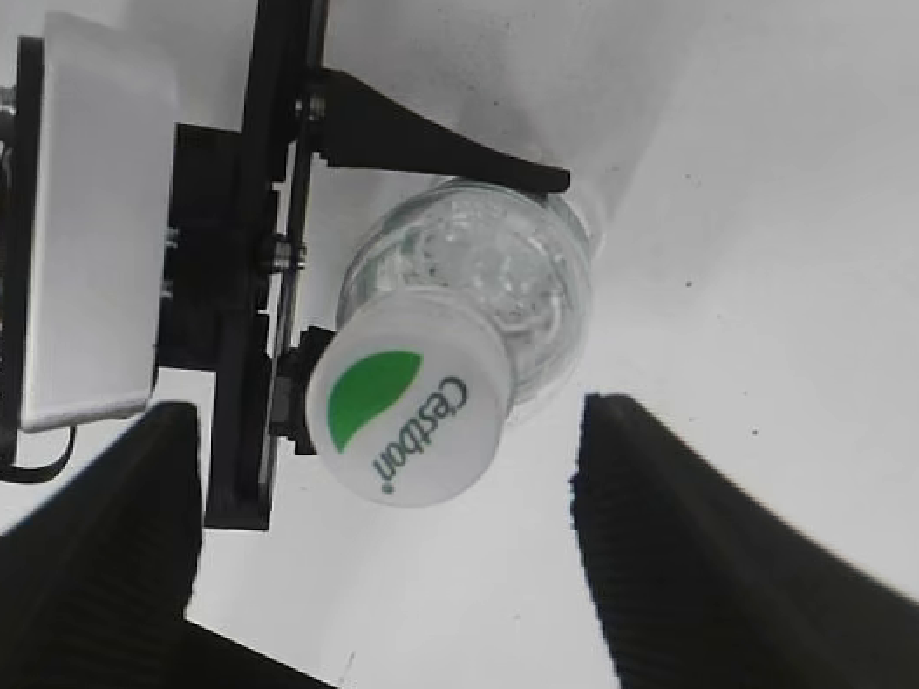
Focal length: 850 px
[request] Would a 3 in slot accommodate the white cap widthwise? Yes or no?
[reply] yes
